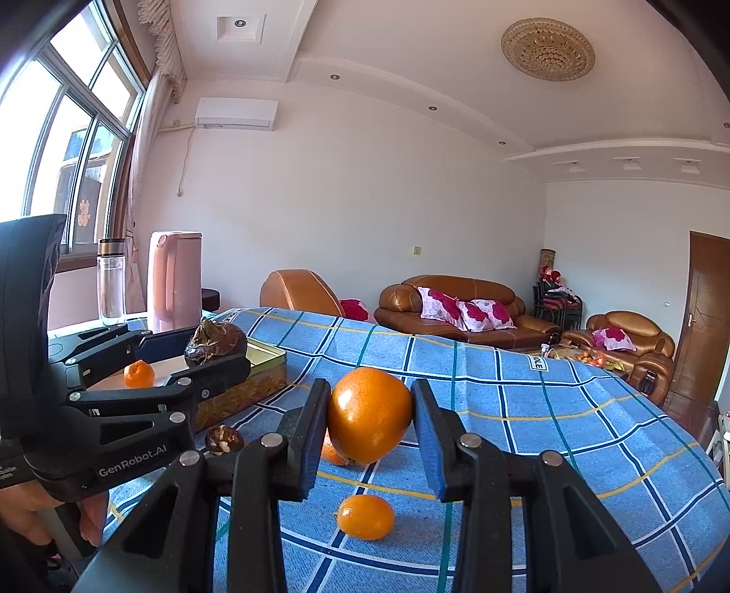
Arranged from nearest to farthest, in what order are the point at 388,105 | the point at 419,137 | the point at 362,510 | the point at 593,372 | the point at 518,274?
the point at 362,510 < the point at 593,372 < the point at 388,105 < the point at 419,137 < the point at 518,274

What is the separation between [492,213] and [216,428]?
3881mm

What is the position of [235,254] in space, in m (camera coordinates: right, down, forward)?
(-1.213, -0.547, 2.322)

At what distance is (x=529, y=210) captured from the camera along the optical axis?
11.830 feet

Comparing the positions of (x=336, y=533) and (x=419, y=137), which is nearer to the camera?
(x=336, y=533)

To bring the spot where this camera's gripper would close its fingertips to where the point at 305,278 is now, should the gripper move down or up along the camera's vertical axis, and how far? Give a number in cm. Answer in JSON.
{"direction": "up", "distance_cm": 24.3}

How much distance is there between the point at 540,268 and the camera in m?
3.756

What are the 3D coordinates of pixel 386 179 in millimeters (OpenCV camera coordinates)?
(189, -1422, 2709)

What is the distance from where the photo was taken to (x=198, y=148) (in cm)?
191.2

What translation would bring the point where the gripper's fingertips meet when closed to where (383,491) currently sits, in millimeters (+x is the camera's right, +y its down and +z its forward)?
(12, 118, 80)

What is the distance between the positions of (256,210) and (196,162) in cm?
79.9

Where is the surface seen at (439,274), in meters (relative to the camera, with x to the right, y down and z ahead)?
(0.827, -0.463, 3.183)

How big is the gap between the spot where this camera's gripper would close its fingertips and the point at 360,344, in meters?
0.357

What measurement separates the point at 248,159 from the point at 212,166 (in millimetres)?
352

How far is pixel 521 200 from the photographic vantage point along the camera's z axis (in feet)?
11.533

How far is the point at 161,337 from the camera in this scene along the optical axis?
0.478ft

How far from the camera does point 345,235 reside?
2687mm

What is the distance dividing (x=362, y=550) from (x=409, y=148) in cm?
329.9

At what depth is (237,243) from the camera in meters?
2.307

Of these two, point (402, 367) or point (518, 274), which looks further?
point (518, 274)

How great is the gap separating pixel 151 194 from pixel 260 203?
3.698ft

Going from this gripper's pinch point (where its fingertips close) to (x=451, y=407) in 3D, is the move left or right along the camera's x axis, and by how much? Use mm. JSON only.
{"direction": "right", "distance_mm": 113}

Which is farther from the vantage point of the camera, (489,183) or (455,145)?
(489,183)

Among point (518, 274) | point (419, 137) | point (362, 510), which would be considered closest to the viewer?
point (362, 510)

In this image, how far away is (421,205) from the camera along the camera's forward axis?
2.927 meters

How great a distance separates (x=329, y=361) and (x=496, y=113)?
342.3cm

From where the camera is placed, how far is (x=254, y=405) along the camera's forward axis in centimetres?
32.6
